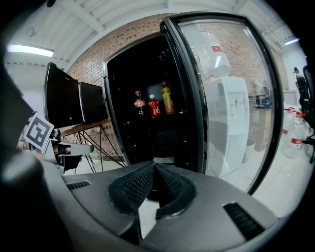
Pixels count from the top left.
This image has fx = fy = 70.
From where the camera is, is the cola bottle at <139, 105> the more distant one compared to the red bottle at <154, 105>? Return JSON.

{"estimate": false}

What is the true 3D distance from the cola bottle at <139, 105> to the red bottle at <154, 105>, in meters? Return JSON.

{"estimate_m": 0.101}

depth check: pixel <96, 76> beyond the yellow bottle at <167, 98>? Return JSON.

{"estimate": true}

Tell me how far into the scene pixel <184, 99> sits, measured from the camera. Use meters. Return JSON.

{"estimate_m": 0.241}

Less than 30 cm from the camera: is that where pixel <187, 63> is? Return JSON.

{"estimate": true}

